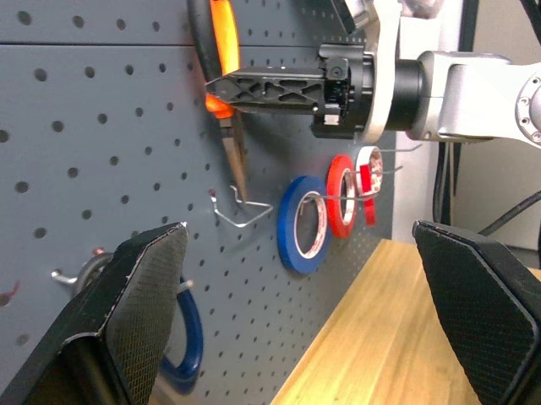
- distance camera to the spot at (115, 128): 7.1 in.
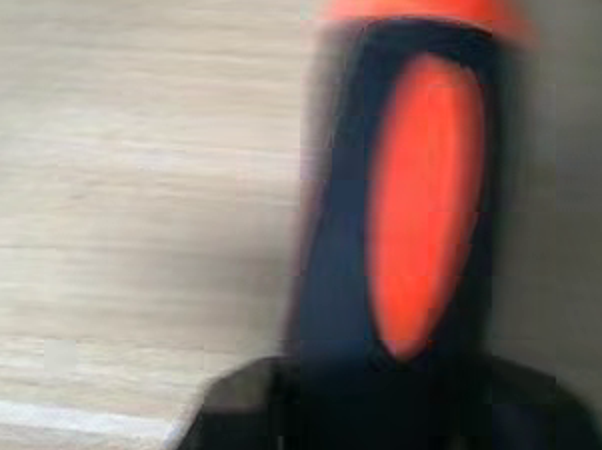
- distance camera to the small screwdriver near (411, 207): 3.5 in.
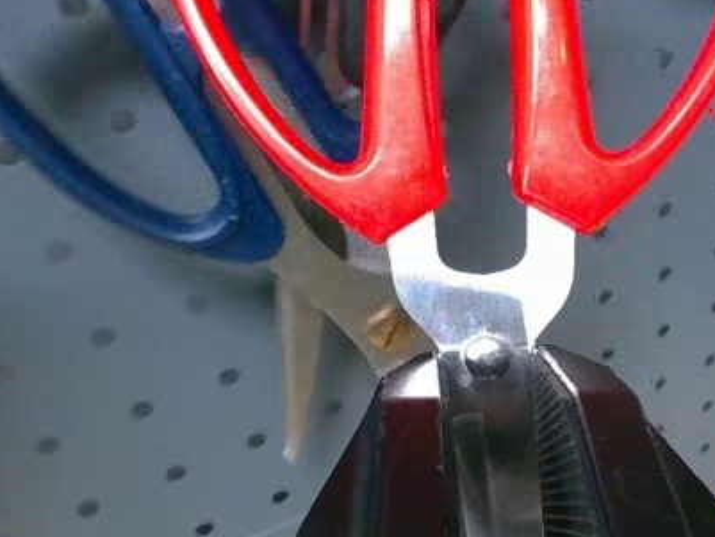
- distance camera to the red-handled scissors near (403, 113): 3.6 in.
